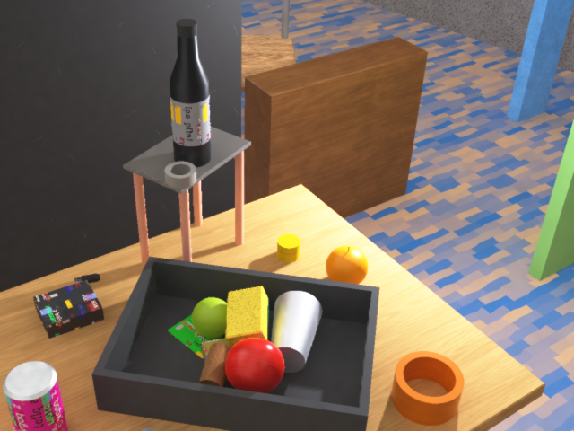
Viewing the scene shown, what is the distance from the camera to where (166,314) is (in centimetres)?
123.5

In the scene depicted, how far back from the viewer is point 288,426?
103.2 centimetres

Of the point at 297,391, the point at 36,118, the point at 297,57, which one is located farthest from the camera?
the point at 297,57

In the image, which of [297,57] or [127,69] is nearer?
[127,69]

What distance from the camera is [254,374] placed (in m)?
1.031

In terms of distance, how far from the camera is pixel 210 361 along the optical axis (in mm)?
1078

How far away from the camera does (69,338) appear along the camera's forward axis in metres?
1.189

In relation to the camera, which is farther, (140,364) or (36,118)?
(36,118)

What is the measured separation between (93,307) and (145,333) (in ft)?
0.309

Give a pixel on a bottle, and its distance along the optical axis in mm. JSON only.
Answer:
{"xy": [189, 100], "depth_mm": 1137}

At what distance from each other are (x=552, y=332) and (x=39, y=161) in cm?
158.0

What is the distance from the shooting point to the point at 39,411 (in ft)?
3.140

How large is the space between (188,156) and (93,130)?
15.68 inches

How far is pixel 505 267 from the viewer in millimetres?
2517

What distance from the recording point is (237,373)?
3.403ft

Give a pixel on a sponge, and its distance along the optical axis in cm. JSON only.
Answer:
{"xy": [247, 314], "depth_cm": 113.2}

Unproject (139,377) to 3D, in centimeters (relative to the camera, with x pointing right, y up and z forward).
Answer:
(-20.2, -22.2, 103.2)

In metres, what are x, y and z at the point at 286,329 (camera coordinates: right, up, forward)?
(-0.001, -0.170, 1.123)

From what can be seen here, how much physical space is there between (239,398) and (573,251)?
180.1 cm
